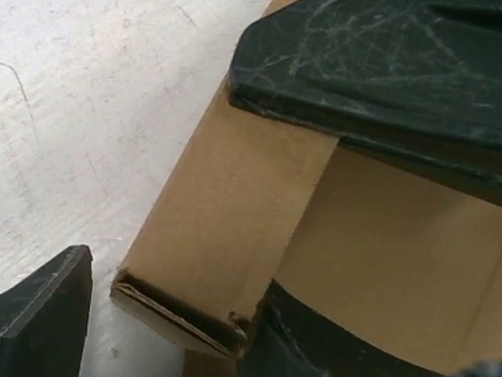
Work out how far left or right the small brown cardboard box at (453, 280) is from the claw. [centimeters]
right 9.7
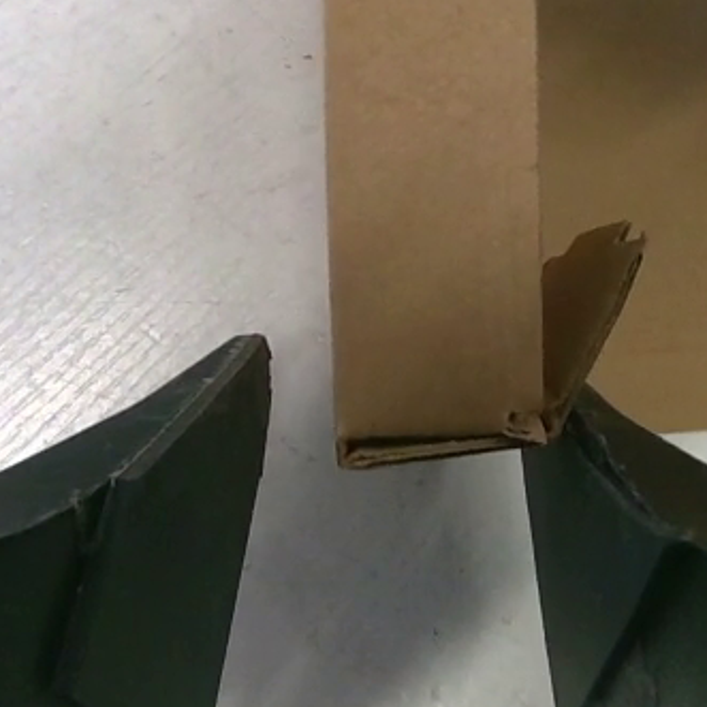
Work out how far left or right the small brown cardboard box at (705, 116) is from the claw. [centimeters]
right 7.6
